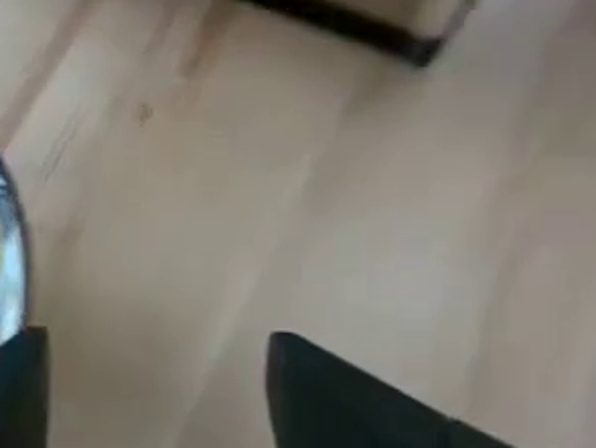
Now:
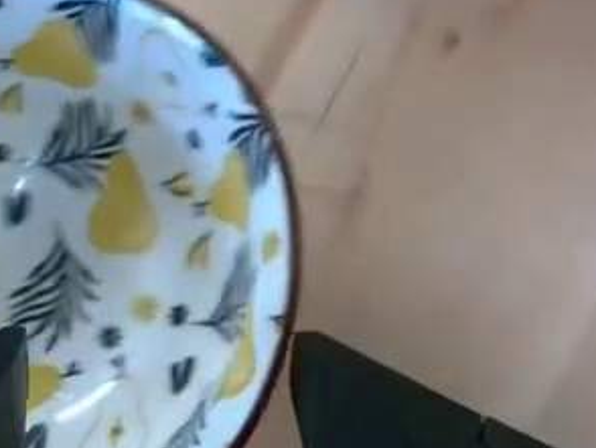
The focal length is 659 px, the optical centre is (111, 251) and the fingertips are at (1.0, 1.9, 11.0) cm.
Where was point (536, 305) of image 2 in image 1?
[209, 313]
